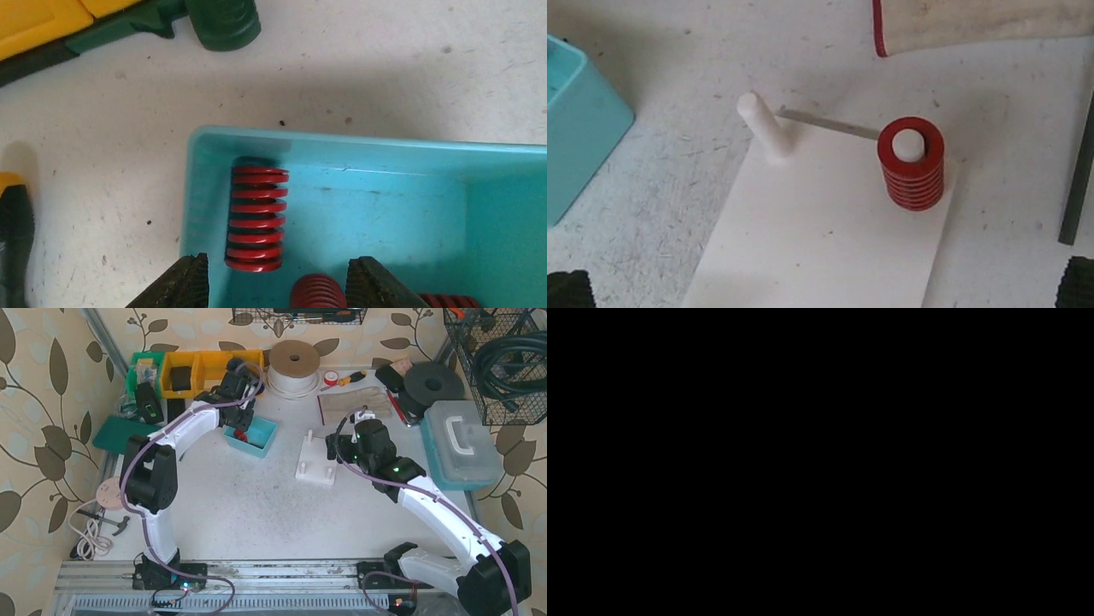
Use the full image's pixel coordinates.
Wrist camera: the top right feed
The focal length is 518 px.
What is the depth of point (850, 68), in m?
0.334
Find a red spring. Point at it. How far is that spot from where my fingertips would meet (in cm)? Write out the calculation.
Where the fingertips would meet: pixel (816, 291), depth ≈ 9.6 cm
Red spring: pixel (911, 165), depth ≈ 22.8 cm
Ahead = object depth - fingertip depth = 22.8 - 9.6 = 13.2 cm
Right of the fingertips ≈ 4.3 cm
Down from the fingertips ≈ -1.0 cm
Distance = sqrt(ahead^2 + right^2 + down^2) = sqrt(13.2^2 + 4.3^2 + (-1.0)^2) = 13.9 cm
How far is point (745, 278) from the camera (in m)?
0.273
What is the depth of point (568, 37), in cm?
40.4
